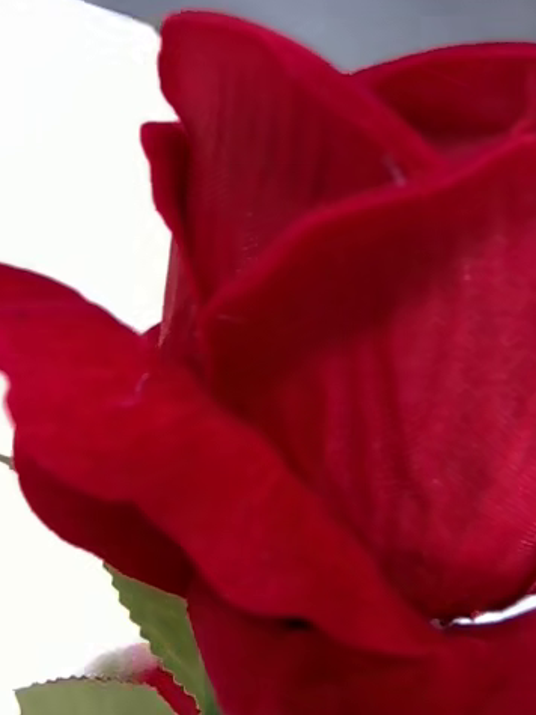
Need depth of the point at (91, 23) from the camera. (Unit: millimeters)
387 mm.

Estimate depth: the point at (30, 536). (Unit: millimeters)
302 mm.

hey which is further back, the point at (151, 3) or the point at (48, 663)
The point at (151, 3).

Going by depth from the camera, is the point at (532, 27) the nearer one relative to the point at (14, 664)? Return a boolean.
False

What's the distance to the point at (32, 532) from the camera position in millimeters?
302 mm.

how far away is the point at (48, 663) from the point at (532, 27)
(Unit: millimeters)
2365 mm.

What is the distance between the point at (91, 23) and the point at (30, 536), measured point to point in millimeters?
312 mm.

